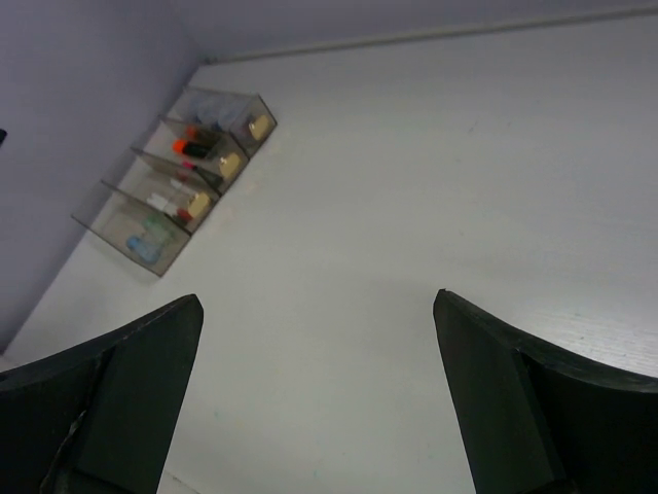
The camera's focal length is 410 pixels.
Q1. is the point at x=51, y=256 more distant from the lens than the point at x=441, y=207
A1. Yes

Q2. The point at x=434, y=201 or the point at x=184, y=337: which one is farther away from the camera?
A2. The point at x=434, y=201

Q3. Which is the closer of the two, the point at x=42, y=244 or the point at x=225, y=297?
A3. The point at x=225, y=297

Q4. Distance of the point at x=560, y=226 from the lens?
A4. 0.417 m

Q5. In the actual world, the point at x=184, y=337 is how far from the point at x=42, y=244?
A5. 0.749 m

